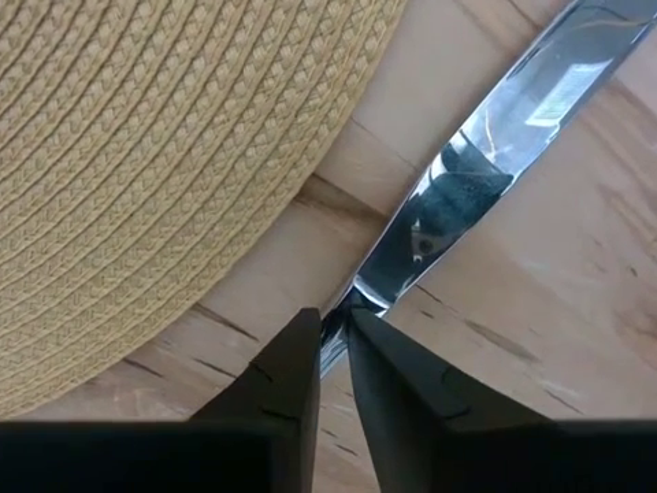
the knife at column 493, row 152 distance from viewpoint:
0.11m
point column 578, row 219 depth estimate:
0.12m
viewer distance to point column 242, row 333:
0.11m
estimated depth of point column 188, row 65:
0.09m
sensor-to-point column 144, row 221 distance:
0.10m
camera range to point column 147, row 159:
0.10m
